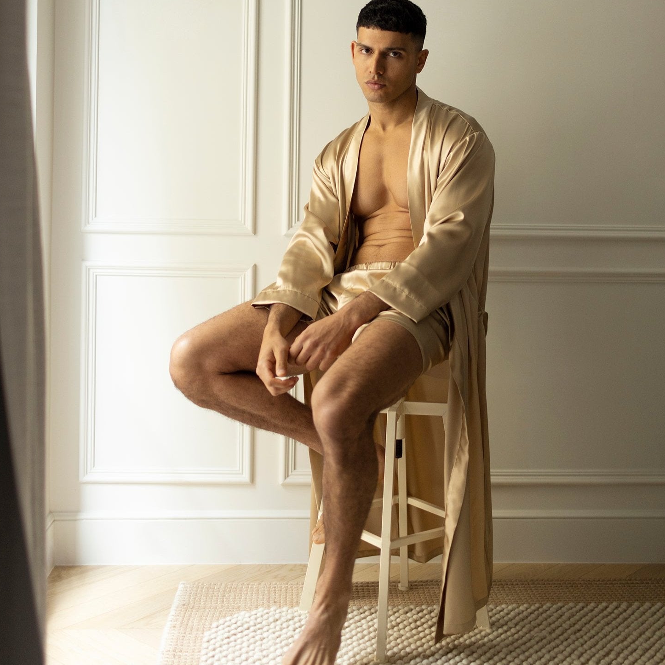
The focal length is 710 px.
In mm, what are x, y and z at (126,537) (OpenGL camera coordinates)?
(-651, -648, -2238)

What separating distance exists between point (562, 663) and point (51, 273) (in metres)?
1.79

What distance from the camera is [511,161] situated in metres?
2.28

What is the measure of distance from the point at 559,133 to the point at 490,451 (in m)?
1.05

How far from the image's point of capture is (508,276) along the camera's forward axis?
7.48 ft

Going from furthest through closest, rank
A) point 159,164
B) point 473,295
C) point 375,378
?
point 159,164, point 473,295, point 375,378

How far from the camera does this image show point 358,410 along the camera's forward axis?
4.70 feet

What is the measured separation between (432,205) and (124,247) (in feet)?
3.42

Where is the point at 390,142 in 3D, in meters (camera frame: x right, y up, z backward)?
(0.15, 0.50, -1.87)

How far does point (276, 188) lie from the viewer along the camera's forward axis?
2.26 m

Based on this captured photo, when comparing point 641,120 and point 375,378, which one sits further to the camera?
point 641,120

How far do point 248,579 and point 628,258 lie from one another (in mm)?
1565

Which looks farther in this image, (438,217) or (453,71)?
(453,71)

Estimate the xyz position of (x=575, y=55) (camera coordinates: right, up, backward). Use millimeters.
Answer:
(779, 889, -2280)

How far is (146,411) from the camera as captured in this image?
2.26m

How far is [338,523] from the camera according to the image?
4.74 feet

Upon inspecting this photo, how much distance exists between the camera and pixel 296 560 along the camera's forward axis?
227 centimetres

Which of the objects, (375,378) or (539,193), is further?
(539,193)

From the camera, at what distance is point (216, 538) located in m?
2.26

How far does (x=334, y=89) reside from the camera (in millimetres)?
2248

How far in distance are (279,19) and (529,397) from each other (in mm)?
1448

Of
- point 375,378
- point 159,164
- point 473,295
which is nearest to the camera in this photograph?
point 375,378

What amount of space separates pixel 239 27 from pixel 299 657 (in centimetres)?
182
